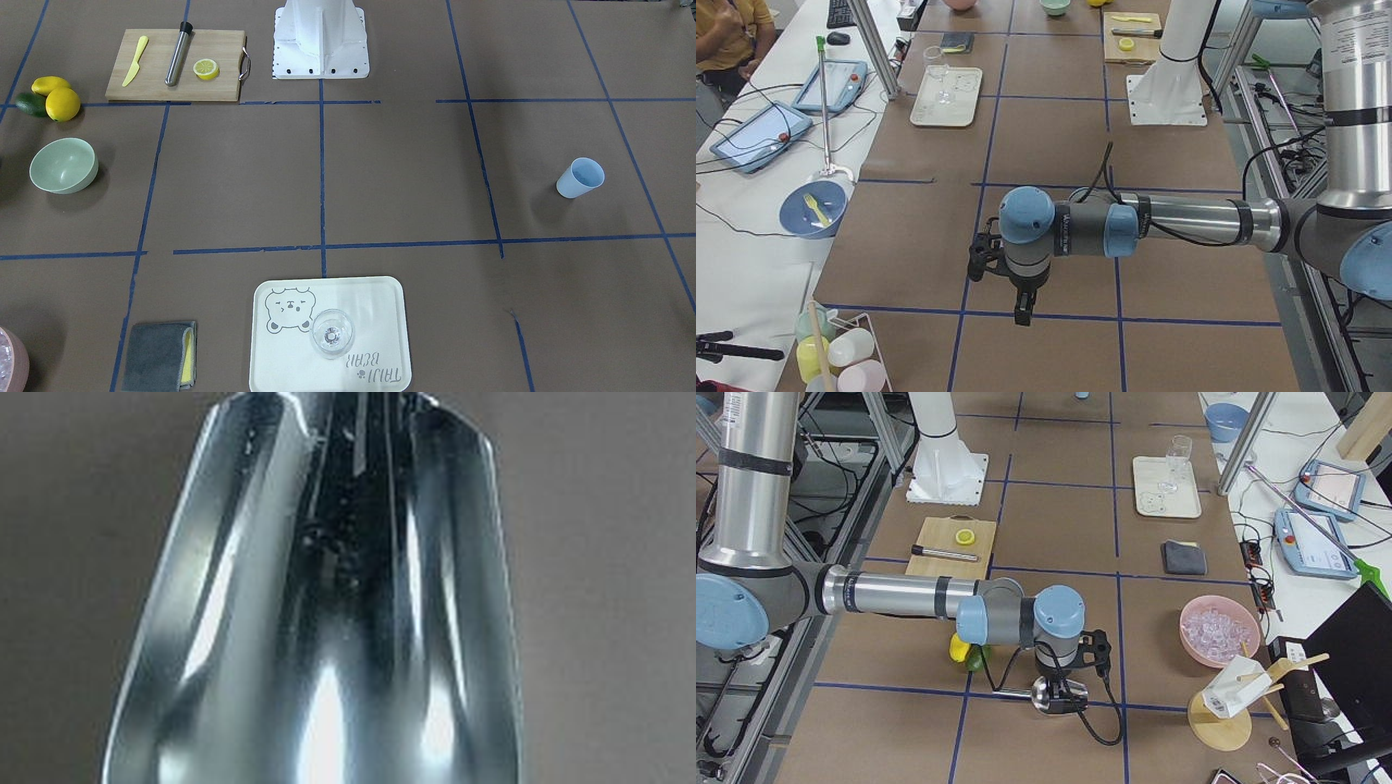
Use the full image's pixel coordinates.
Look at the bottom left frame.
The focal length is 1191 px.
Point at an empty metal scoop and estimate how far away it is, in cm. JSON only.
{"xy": [305, 684], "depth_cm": 28.5}
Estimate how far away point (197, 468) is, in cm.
29.8
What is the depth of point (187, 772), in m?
0.282
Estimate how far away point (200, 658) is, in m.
0.287
